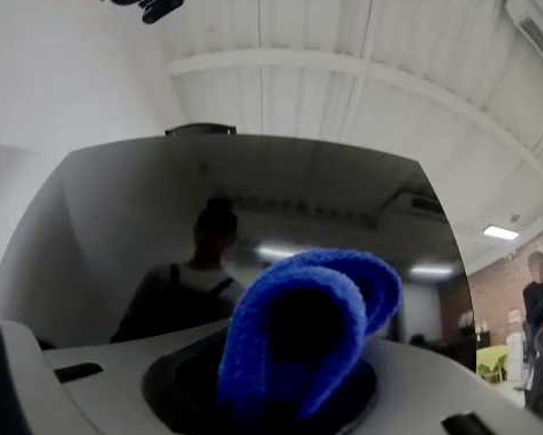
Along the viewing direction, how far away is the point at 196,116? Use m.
1.583 metres
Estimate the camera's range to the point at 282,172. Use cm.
30.0 centimetres
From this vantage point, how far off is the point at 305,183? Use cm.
28.4 centimetres
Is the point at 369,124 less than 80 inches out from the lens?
yes
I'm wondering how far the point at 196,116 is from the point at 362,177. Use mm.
1862 millimetres
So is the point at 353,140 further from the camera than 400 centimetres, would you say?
no
